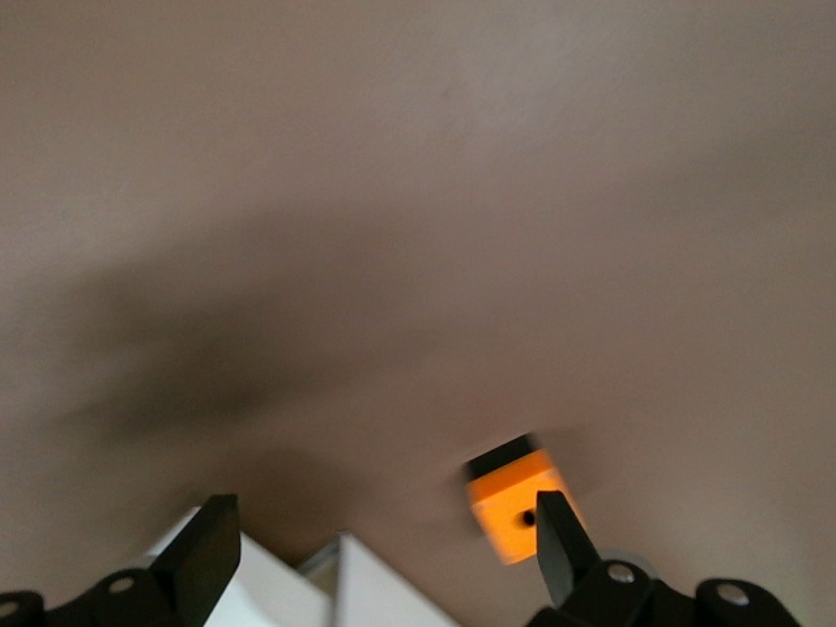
1. For the next grasp on the orange box at pixel (x=516, y=502), shift left or shift right?
Right, that's it.
2. Along the tool's pointing axis, how far past the tip is the orange box at pixel (x=516, y=502) (m)?
Looks like 0.265 m.
